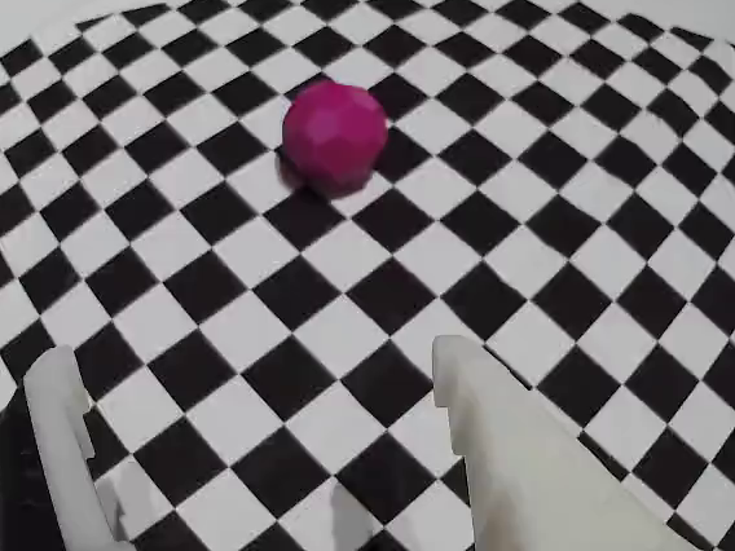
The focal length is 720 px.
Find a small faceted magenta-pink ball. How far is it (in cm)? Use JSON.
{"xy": [334, 123], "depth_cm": 21.3}
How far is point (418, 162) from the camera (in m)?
0.242
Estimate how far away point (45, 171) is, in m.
0.240
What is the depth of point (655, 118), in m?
0.256
